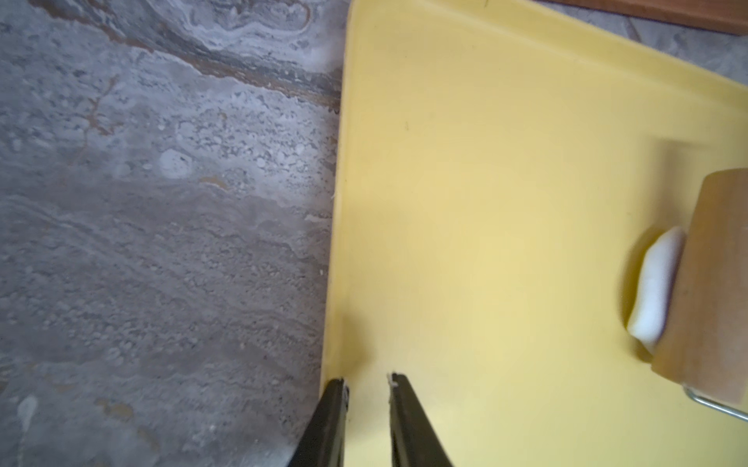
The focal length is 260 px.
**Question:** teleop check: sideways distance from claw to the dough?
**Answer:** 6.1 in to the right

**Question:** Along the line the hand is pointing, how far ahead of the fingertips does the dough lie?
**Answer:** around 2.0 in

